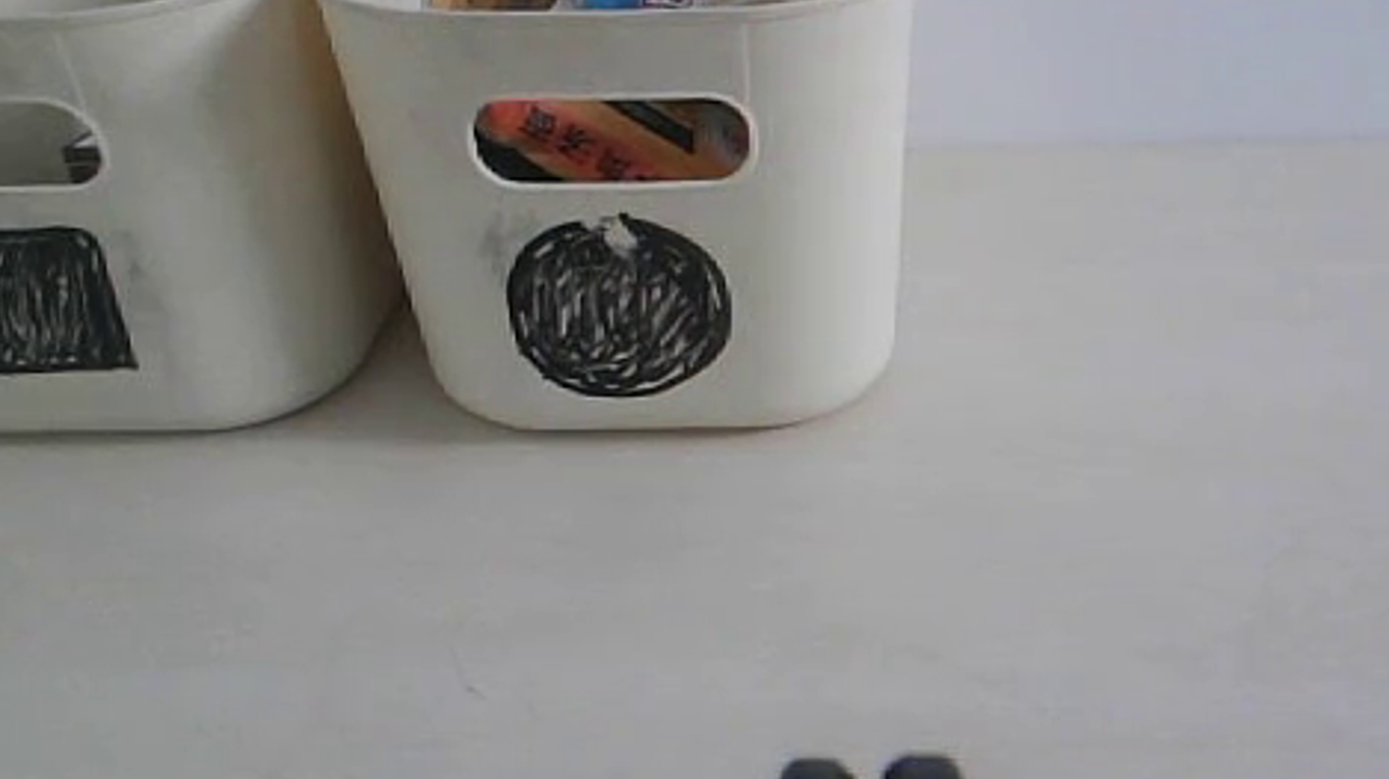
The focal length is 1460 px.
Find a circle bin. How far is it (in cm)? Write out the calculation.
Location: (641, 205)
Endpoints: (362, 124), (904, 124)
Size in the image = 904 - 362 = 542 px
True size ≈ 15.5 cm
Depth = focal length × true size / size in the image = 1460 × 15.5 / 542 = 41.8 cm
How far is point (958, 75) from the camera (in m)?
0.64
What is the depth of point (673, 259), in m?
0.43
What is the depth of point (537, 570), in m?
0.42
